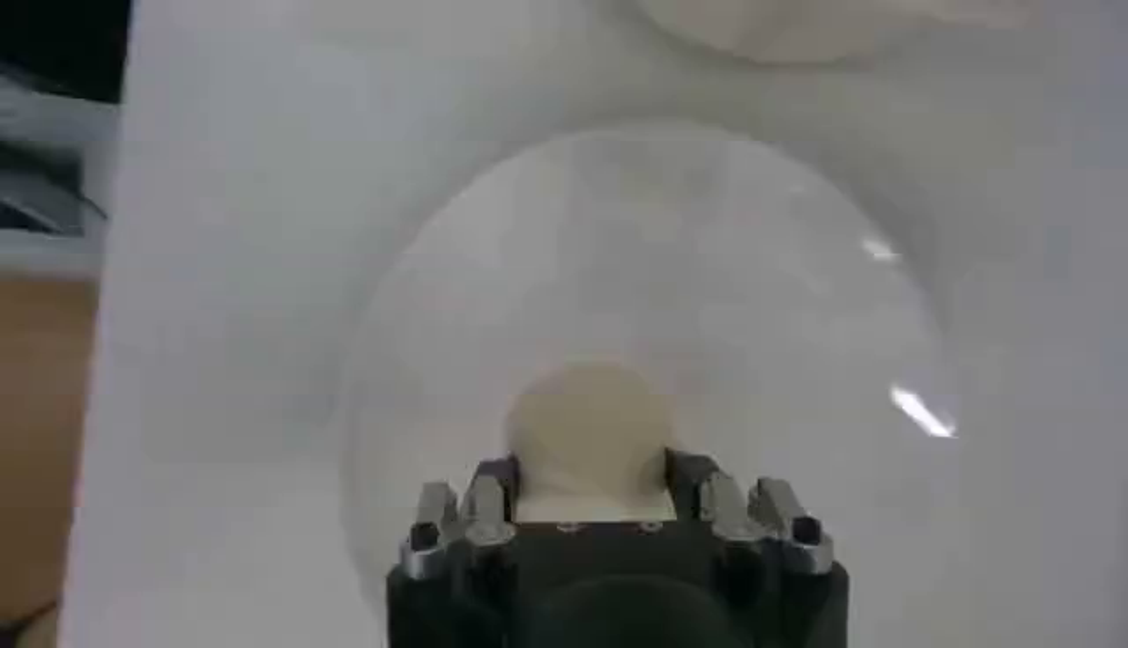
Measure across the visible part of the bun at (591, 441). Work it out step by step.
Real size ≈ 6.0 cm
Edge pixels: (506, 441), (672, 441)
Size in pixels = 672 - 506 = 166 px
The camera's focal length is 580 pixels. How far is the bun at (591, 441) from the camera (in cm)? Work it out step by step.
Distance from the camera = focal length · real size / size in pixels = 580 · 6.0 / 166 = 21.0 cm
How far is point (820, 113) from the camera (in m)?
0.296
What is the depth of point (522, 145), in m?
0.275
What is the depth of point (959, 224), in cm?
30.7
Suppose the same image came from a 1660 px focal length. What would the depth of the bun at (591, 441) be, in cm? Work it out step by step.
Distance from the camera = focal length · real size / size in pixels = 1660 · 6.0 / 166 = 60.0 cm
